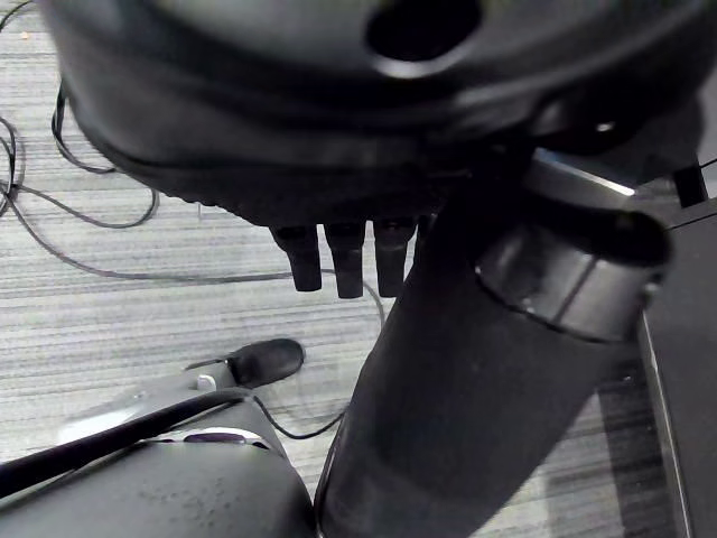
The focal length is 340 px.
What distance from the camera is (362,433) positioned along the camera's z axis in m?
0.07

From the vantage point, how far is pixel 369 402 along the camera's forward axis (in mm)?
70

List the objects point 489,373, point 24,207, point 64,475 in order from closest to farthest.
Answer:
point 489,373
point 64,475
point 24,207

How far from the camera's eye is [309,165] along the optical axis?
0.229 feet

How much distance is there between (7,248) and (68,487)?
75.9cm

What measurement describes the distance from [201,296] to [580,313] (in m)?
0.65

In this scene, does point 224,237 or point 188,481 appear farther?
point 224,237

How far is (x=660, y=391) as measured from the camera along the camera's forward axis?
42.6 cm

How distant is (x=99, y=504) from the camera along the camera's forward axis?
0.06 m

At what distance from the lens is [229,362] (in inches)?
21.11

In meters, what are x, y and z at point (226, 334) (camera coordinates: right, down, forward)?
(-0.264, 0.092, 0.600)

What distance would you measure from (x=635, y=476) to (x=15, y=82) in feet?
4.64

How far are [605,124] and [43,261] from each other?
2.609 ft

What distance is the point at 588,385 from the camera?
47 mm

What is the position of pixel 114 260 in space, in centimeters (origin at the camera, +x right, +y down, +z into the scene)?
(-45.3, -3.9, 58.7)

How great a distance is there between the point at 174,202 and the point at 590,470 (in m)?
0.94

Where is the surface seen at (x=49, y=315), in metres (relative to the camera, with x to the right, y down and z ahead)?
(-0.548, 0.055, 0.564)

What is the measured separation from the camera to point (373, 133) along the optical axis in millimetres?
63

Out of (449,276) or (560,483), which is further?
(560,483)

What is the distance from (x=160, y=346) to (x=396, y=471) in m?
0.64

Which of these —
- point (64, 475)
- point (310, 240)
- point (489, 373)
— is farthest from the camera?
point (310, 240)

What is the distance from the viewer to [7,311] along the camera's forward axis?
553 mm
